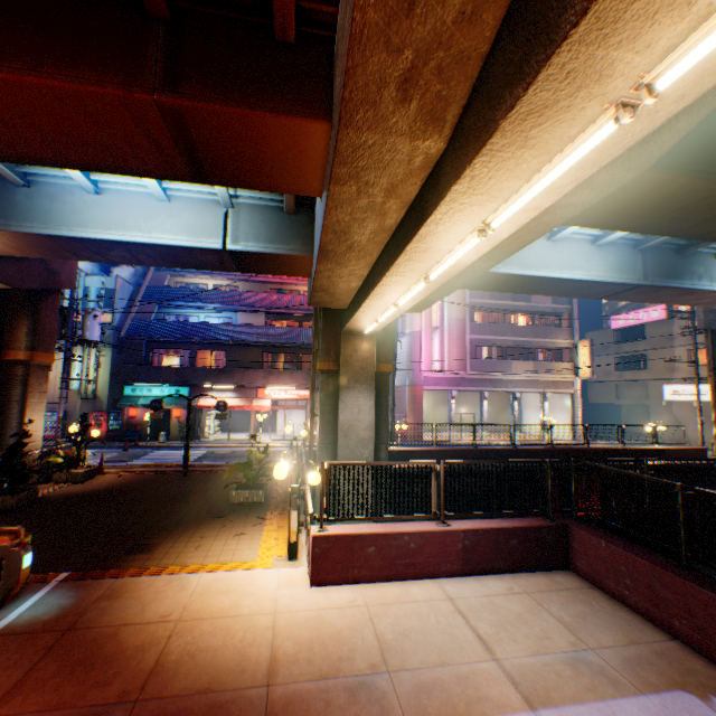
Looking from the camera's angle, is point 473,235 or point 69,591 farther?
point 69,591

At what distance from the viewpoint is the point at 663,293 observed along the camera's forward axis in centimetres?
1378

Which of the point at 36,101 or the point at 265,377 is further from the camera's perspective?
the point at 265,377

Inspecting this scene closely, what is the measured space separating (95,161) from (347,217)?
183 inches

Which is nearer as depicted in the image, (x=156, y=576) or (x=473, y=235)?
(x=473, y=235)

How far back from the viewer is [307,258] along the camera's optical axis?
432 inches

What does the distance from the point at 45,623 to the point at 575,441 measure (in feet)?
116

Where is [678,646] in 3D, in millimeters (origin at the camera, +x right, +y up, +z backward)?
(4700, -4225, -5250)

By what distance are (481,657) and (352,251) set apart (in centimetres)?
754

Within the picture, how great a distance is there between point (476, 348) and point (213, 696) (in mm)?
31073

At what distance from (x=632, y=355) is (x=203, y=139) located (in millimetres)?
44641

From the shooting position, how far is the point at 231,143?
5922 mm

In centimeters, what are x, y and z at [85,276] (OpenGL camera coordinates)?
(-2102, 626, -2762)

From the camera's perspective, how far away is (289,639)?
17.1 feet

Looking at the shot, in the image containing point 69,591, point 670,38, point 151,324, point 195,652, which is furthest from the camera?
point 151,324

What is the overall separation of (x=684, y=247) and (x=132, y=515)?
20220 millimetres

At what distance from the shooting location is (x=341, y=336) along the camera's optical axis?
49.8ft

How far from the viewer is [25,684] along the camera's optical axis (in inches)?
171

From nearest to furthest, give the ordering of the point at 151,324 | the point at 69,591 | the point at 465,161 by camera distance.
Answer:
1. the point at 465,161
2. the point at 69,591
3. the point at 151,324

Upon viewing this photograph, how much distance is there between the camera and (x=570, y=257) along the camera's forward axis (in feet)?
40.5

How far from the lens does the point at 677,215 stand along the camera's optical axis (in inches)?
312

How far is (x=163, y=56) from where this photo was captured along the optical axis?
16.9ft

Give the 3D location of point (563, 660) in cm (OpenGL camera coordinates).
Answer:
(282, -415, -491)
